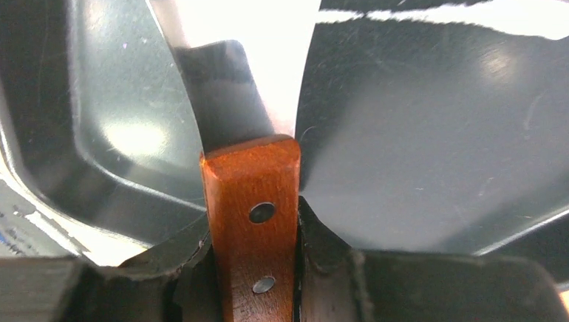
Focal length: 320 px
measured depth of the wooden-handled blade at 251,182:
0.076 m.
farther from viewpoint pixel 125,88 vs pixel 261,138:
Pixel 125,88.
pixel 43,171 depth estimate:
0.132 m.
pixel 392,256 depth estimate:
0.034 m.
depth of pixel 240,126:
0.079 m.
